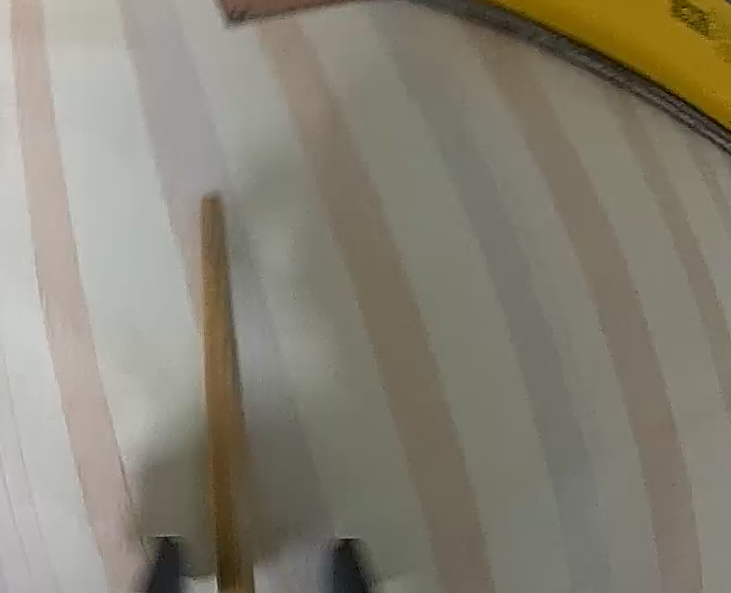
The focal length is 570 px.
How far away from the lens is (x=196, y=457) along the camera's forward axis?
14.2 centimetres

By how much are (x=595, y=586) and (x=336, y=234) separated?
0.129 meters

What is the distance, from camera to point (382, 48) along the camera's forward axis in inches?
7.33

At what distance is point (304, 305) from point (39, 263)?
0.082 metres

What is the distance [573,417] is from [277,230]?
10.2 cm

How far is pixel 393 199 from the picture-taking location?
0.170 metres

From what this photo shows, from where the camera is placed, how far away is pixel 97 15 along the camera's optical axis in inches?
7.14

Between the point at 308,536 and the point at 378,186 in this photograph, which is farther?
the point at 378,186

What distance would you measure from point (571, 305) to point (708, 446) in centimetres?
6.9

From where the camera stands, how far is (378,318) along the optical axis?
0.159 m

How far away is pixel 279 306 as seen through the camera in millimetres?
157

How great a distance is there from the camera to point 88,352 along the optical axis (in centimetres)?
14.7

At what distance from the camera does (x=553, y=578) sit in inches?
5.72

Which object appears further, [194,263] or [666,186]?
[666,186]

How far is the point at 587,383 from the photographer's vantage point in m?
0.162

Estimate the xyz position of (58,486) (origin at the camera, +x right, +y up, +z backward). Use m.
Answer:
(-0.085, -0.051, -0.136)

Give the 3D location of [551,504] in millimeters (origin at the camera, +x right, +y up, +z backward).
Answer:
(56, -57, -151)

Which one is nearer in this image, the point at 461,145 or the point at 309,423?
the point at 309,423

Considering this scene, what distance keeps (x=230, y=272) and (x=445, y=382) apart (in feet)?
0.220

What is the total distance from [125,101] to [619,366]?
6.99 inches

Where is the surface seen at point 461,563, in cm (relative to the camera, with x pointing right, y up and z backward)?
(2.9, -7.2, -14.3)
